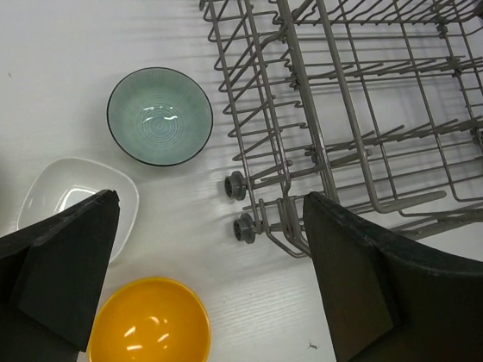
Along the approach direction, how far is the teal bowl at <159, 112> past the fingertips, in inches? 8.2 in
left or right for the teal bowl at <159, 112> left
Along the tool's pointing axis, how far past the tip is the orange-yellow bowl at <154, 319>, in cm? 0.8 cm
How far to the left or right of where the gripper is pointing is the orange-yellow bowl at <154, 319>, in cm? 6.6 cm left
